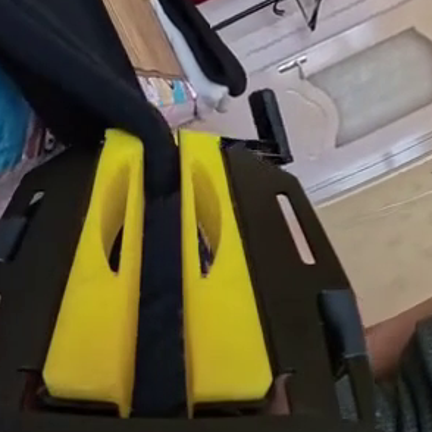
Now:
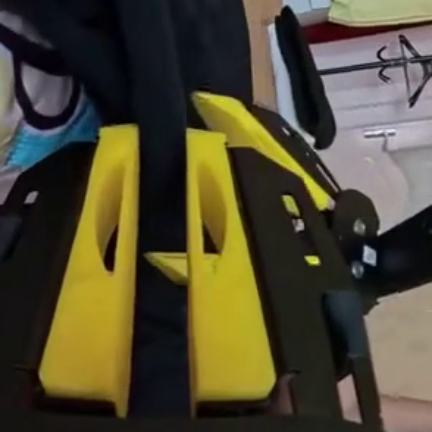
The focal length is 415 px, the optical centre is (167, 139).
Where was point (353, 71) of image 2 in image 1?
[248, 15]
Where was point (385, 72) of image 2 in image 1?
[278, 6]
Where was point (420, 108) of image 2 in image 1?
[322, 28]
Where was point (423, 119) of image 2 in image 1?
[329, 38]
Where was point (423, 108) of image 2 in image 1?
[325, 27]
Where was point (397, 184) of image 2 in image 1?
[324, 105]
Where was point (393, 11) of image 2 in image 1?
out of view
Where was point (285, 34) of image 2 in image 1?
[169, 1]
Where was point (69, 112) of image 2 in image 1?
out of view
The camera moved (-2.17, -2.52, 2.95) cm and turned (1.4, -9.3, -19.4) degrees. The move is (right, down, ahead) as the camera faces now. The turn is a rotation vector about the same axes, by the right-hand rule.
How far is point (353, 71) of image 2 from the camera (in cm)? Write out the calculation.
In image 1: (248, 15)
Lens distortion: too large to triangulate
Estimated depth ≈ 280.4 cm
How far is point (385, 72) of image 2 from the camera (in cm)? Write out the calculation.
In image 1: (278, 6)
Lens distortion: too large to triangulate
Estimated depth ≈ 267.6 cm
